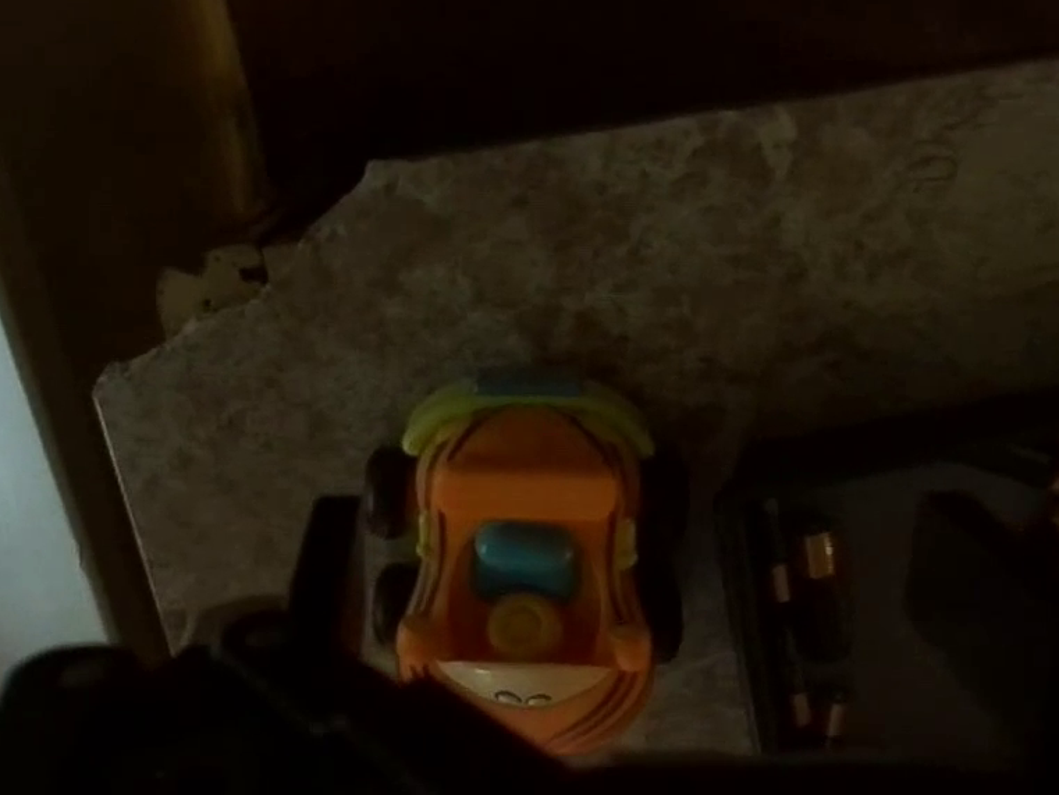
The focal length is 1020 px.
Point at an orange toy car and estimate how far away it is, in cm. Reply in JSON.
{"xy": [529, 606], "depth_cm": 28.5}
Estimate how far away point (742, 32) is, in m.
0.75
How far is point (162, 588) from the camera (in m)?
0.36
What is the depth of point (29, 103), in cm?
44.3
